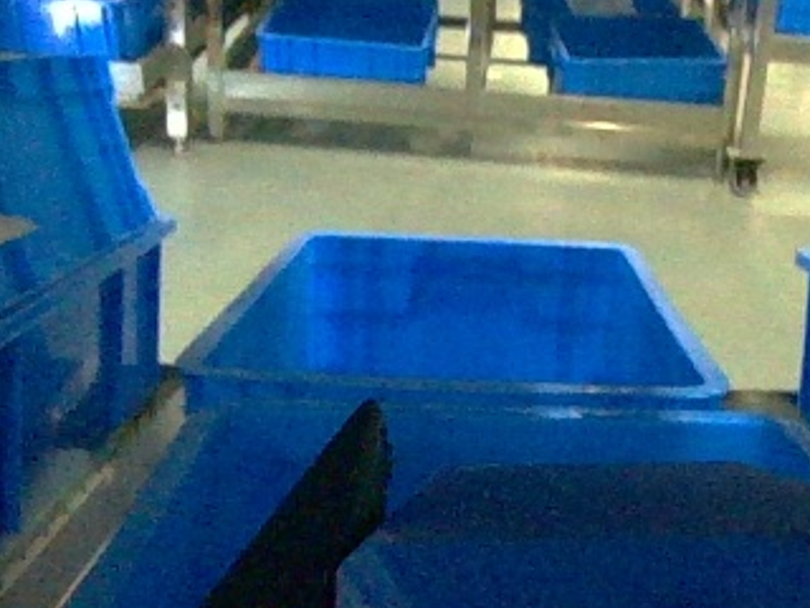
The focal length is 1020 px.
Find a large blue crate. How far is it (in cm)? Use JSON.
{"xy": [358, 315], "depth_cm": 98.3}
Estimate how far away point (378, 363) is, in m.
0.995
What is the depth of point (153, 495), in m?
0.436
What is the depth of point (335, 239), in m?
0.968
